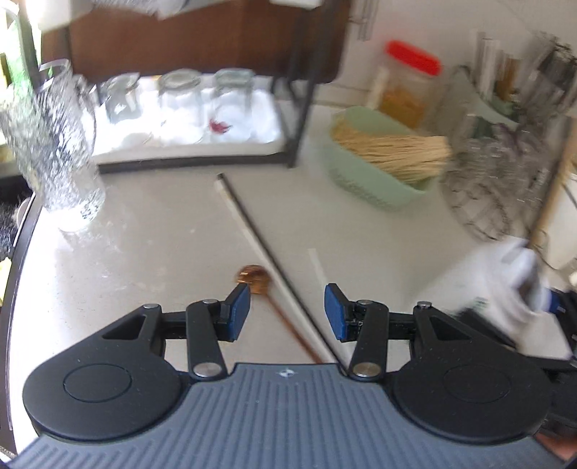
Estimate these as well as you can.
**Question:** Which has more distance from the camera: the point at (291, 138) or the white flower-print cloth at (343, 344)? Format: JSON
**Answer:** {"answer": null}

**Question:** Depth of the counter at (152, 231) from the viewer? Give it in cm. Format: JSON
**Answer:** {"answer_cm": 24.1}

